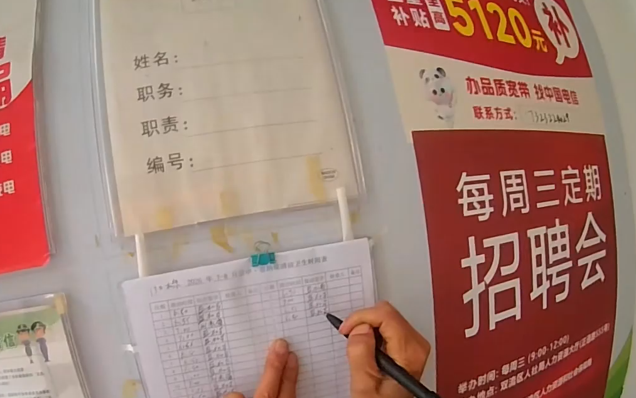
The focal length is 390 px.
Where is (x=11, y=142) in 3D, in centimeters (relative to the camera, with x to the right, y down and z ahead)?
(-25.4, -6.1, 24.9)

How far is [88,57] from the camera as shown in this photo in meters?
0.278

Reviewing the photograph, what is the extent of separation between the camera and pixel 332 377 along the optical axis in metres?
0.323

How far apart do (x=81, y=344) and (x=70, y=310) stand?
0.103 feet

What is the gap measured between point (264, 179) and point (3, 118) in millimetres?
241

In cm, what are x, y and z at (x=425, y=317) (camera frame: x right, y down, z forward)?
(11.1, 11.4, 36.2)

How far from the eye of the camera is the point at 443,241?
0.374 m

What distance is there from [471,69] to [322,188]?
241 mm

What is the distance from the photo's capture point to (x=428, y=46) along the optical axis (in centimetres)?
38.8

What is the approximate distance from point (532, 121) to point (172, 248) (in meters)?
0.439

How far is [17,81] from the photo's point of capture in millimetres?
251

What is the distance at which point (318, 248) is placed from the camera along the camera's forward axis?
1.080 ft

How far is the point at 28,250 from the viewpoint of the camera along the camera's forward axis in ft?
0.816

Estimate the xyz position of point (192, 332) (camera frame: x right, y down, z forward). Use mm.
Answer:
(-100, 107, 286)

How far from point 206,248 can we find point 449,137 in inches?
10.45

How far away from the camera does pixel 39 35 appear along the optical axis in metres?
0.264

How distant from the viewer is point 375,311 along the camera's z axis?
28.9 cm
